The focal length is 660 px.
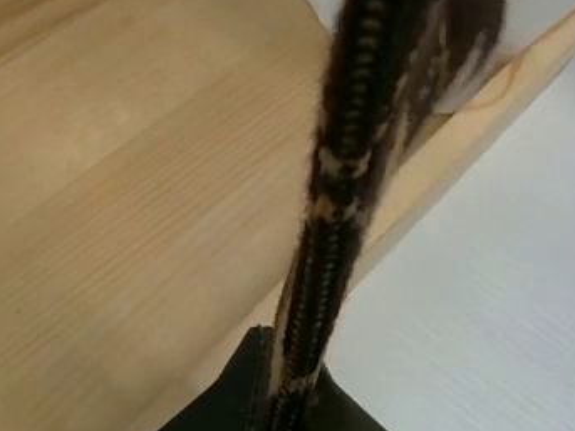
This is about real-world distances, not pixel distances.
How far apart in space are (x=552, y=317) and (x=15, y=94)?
0.984 ft

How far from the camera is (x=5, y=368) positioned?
27.4cm

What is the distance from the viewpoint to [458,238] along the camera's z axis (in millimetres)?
343

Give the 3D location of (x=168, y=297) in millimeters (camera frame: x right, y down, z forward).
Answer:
(-55, 38, 301)

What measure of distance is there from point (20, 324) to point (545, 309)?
0.252m

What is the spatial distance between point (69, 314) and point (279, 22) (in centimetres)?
21.5

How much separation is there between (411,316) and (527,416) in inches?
2.74

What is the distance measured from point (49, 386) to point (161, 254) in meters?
0.079

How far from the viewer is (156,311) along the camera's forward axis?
0.297m

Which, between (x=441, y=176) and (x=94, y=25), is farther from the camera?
(x=94, y=25)

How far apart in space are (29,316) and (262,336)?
18.5cm

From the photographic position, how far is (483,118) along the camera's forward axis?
322 mm

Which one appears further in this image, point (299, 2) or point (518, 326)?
point (299, 2)

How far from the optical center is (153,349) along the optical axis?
11.31 inches

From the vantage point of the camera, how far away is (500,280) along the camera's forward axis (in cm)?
33.3

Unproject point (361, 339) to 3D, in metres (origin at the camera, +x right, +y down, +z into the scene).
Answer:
(0.035, 0.059, 0.307)

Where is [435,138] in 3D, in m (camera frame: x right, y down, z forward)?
(0.069, -0.035, 0.310)

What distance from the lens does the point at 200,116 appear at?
35.7 cm

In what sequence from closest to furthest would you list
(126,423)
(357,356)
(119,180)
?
(126,423) → (357,356) → (119,180)

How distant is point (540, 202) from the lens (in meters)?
0.363

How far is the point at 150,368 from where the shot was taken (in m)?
0.283

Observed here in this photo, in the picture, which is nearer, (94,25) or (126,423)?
(126,423)

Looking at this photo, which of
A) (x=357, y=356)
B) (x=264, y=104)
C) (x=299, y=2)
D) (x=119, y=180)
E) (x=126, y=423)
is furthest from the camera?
(x=299, y=2)
